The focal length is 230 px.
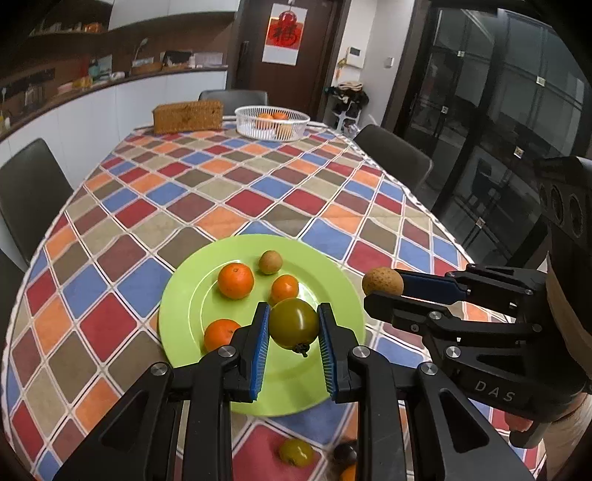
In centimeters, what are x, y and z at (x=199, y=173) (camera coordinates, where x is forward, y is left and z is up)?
(44.9, 20.7, 17.2)

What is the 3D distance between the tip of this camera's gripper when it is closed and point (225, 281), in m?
0.123

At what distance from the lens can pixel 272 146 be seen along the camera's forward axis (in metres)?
0.626

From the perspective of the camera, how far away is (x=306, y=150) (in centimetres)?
64.5

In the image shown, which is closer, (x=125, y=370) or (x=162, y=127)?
(x=125, y=370)

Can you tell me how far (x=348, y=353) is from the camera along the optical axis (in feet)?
0.261

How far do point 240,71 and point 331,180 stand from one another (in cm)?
195.5

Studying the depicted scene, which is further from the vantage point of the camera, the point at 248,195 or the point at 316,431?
the point at 248,195

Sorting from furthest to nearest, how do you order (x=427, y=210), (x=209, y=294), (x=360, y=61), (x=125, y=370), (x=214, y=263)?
(x=360, y=61) > (x=427, y=210) > (x=214, y=263) > (x=209, y=294) > (x=125, y=370)

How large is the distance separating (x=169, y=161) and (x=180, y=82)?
4.468 feet

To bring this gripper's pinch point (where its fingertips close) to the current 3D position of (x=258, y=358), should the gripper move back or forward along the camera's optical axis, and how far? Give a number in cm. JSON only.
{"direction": "back", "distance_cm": 4.9}

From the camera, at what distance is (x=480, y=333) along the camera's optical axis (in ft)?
0.236

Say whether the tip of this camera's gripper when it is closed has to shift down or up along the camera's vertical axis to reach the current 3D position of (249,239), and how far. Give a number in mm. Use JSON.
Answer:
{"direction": "up", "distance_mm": 50}

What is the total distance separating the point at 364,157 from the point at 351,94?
4.759 feet

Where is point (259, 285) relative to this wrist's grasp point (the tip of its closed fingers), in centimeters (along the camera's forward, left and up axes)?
(13.7, 4.0, -0.6)

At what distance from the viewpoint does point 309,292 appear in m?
0.274

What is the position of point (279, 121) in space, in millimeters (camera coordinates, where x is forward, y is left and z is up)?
(594, 41, 384)

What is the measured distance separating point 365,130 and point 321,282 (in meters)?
0.744

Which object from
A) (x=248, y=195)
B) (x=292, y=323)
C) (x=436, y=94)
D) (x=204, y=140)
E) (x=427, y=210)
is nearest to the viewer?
(x=292, y=323)

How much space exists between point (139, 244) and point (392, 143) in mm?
767

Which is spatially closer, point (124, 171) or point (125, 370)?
point (125, 370)

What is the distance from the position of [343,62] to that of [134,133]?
1975mm

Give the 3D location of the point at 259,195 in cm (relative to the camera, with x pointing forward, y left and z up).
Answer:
(41.7, 6.4, 10.6)

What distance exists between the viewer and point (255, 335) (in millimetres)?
93

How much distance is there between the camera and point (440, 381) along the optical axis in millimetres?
57

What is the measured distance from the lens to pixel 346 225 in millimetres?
396

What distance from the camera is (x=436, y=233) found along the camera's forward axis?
447mm
